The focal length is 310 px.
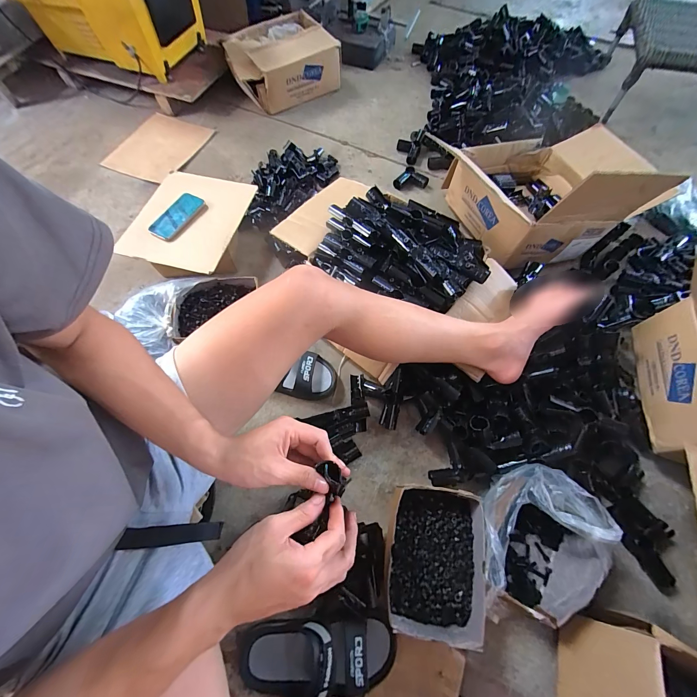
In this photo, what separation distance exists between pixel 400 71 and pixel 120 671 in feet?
5.642

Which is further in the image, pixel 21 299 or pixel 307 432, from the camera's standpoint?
pixel 307 432

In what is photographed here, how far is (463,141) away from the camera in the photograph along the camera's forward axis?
0.942m

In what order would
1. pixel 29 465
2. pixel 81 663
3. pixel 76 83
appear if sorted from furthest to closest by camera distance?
pixel 76 83 → pixel 81 663 → pixel 29 465

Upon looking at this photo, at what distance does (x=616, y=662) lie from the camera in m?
0.444

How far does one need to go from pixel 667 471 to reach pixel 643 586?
0.752ft

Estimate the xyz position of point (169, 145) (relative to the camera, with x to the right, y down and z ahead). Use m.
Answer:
(-0.621, -0.704, 1.057)

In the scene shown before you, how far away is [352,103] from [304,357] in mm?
1048

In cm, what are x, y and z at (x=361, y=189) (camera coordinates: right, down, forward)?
(3.2, -38.6, 74.0)

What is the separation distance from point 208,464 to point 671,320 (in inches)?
36.37

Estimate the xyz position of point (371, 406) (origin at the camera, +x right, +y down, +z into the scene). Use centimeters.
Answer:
(5.1, 13.0, 68.5)

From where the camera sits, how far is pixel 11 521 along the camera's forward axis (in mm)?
210

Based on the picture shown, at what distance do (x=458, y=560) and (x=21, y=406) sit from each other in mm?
622

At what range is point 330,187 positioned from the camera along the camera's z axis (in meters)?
0.797

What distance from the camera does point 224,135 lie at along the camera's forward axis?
1152 mm

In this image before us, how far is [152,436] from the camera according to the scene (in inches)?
13.22

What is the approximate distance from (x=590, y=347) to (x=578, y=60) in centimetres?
133.9

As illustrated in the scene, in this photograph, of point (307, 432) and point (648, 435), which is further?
point (648, 435)

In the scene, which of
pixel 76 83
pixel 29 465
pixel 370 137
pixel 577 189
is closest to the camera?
pixel 29 465

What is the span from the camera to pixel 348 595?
51.4 cm

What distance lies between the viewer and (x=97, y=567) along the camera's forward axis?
326 mm

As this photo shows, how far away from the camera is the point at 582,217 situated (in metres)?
0.682

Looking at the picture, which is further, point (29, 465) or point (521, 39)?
point (521, 39)
